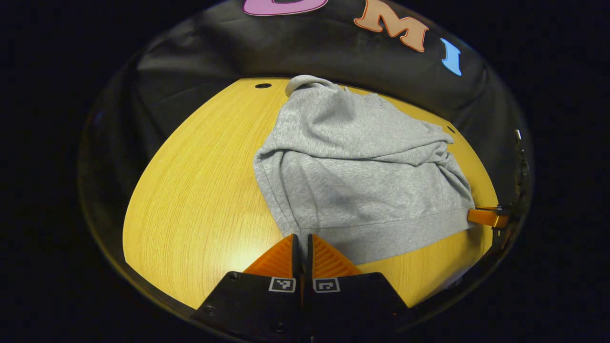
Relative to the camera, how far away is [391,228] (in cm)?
15.5

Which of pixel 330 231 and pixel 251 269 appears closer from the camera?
pixel 251 269

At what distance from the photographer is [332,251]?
10.5 cm

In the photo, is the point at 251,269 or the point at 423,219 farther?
the point at 423,219

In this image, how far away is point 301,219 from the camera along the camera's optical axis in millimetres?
156

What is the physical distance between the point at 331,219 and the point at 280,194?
67 mm

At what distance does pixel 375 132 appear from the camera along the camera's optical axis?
10.54 inches

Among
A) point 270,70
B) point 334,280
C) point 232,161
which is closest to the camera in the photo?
point 334,280

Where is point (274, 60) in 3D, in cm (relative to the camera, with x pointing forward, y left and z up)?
(40.3, 11.3, 47.3)

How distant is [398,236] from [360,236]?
0.054 metres

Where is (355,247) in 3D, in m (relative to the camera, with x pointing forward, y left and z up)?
(0.141, -0.054, -0.091)

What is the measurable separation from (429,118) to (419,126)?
0.292m

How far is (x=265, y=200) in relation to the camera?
170 millimetres

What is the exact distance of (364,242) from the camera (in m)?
0.144

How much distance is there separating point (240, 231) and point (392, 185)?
0.704 ft

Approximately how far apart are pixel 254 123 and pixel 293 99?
100mm

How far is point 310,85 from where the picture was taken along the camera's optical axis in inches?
9.30

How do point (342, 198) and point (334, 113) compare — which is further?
point (334, 113)

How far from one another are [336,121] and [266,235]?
0.229 metres

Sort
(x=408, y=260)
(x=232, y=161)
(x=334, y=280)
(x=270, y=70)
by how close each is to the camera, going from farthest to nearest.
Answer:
(x=270, y=70)
(x=232, y=161)
(x=408, y=260)
(x=334, y=280)

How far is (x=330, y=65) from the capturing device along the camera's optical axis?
0.415 metres

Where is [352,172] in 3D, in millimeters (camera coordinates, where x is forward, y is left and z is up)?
(208, -68, 2)

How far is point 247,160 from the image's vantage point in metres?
0.220
